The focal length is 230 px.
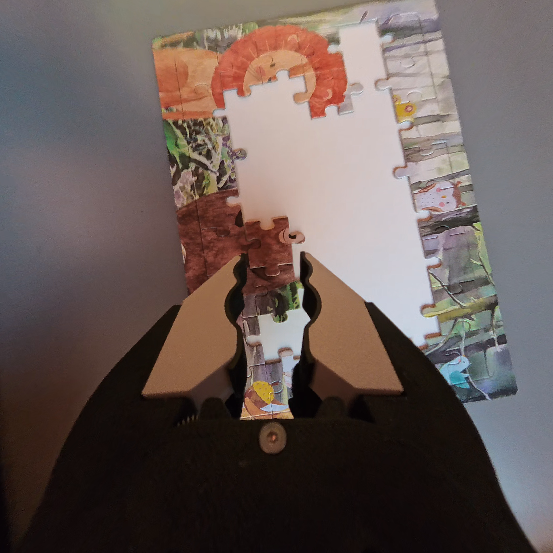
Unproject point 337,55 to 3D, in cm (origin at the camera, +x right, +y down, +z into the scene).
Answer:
(4.6, -16.7, 17.5)

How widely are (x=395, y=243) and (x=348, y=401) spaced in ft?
0.448

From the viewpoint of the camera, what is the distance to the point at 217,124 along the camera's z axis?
174 mm

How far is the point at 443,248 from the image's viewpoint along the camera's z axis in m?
0.167

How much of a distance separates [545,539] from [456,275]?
0.603 feet

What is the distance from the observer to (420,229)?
0.167 m

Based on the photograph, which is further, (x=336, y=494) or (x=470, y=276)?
(x=470, y=276)

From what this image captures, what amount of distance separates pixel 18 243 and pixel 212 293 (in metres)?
0.182

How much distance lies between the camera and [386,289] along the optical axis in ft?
0.547

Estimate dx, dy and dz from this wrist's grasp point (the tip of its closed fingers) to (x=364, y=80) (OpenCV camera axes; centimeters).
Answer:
(6.8, -13.4, 2.1)

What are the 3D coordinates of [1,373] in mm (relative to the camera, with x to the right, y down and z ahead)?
(-198, 70, 168)

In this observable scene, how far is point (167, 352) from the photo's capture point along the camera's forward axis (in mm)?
74

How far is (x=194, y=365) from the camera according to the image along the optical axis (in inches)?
2.76

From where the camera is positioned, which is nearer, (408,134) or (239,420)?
(239,420)

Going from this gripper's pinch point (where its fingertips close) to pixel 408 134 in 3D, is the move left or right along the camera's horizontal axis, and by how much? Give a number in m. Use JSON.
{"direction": "right", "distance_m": 0.099}

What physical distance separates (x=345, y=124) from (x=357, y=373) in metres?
0.178

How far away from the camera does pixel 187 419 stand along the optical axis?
2.48 inches

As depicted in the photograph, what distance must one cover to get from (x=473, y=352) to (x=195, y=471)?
0.639 ft

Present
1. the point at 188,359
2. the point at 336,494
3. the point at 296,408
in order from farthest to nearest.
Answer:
the point at 296,408, the point at 188,359, the point at 336,494

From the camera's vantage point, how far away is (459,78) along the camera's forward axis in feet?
0.567

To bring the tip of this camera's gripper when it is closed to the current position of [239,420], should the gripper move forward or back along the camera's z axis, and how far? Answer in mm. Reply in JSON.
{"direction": "back", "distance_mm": 100}

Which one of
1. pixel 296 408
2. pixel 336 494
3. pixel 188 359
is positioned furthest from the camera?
pixel 296 408

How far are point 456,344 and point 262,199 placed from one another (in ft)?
0.567

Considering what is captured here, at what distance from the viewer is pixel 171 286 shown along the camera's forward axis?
169mm

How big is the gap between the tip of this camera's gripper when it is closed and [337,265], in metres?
0.048

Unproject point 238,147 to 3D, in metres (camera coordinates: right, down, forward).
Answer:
(-0.028, -0.097, 0.174)

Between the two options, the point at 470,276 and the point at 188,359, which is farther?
the point at 470,276
